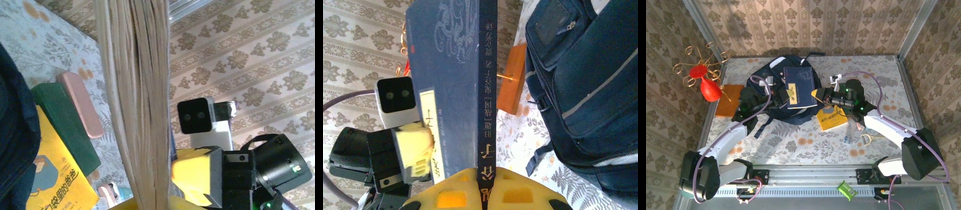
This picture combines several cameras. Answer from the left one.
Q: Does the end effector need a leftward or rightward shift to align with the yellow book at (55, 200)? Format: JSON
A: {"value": "left"}
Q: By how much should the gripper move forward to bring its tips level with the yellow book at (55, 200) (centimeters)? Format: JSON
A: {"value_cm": 18.1}
